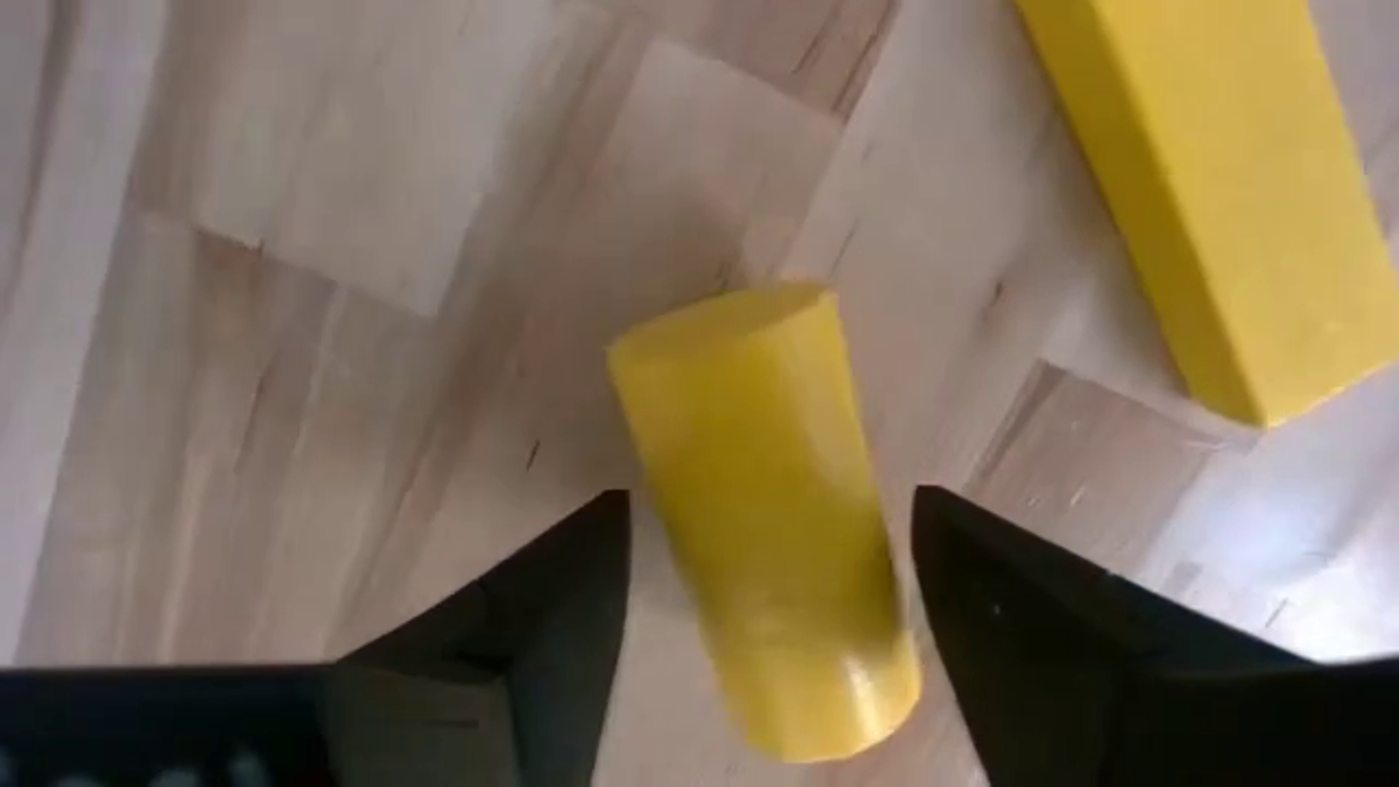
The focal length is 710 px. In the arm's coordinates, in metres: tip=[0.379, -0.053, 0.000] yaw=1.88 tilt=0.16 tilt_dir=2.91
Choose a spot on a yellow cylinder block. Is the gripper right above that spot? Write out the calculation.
Yellow cylinder block: pixel (766, 525)
Going straight down, the gripper lands at: (780, 516)
Error right in the image ~ -0.006 m
Error up in the image ~ 0.008 m
Image right, in the arm's axes = (cos(yaw), sin(yaw)) = (cos(1.88), sin(1.88)) = (-0.304, 0.953)
Image up, in the arm's axes = (-sin(yaw), cos(yaw)) = (-0.953, -0.304)
Move = error right * image right + error up * image up = -0.006 * (-0.304, 0.953) + 0.008 * (-0.953, -0.304) = (-0.006, -0.008) m
Goal = tip + move = (0.379, -0.053) + (-0.006, -0.008) = (0.373, -0.061) m
Length of the move = sqrt((-0.006)**2 + (-0.008)**2) = 0.010 m
Lined up (within 0.02 m)? 0.010 < 0.02, so yes
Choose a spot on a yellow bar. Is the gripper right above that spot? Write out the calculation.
Yellow bar: pixel (1192, 200)
Going straight down, the gripper lands at: (780, 516)
Error right in the image ~ 0.055 m
Error up in the image ~ 0.047 m
Image right, in the arm's axes = (cos(yaw), sin(yaw)) = (cos(1.88), sin(1.88)) = (-0.304, 0.953)
Image up, in the arm's axes = (-sin(yaw), cos(yaw)) = (-0.953, -0.304)
Move = error right * image right + error up * image up = 0.055 * (-0.304, 0.953) + 0.047 * (-0.953, -0.304) = (-0.062, 0.038) m
Goal = tip + move = (0.379, -0.053) + (-0.062, 0.038) = (0.317, -0.015) m
Length of the move = sqrt((-0.062)**2 + 0.038**2) = 0.073 m
Lined up (within 0.02 m)? 0.073 >= 0.02, so no
